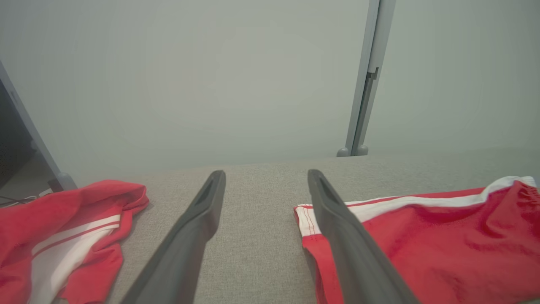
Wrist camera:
Between pixel 174,49 and pixel 307,83, the one that lies farther from the camera is pixel 307,83.
Of pixel 436,253 and pixel 384,22, the camera is closer to pixel 436,253.
Relative to pixel 61,293, pixel 166,114 is further back by 0.405 meters.
From where the picture was taken, pixel 448,135 is about 0.758 meters away.
